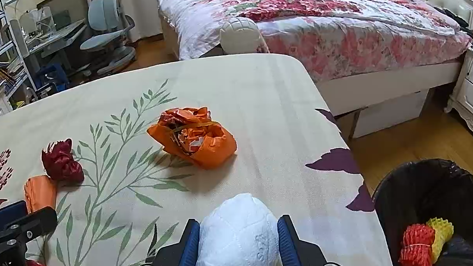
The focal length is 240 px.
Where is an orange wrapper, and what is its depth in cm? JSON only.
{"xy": [188, 133], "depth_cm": 15.8}
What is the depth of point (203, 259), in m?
0.10
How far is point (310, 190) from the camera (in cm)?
16.1
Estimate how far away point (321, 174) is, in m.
0.17
